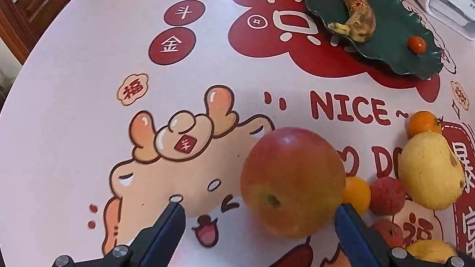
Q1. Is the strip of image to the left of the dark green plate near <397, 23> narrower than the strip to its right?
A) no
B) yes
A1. A

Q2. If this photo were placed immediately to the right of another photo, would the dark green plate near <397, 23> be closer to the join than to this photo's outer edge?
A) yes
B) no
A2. B

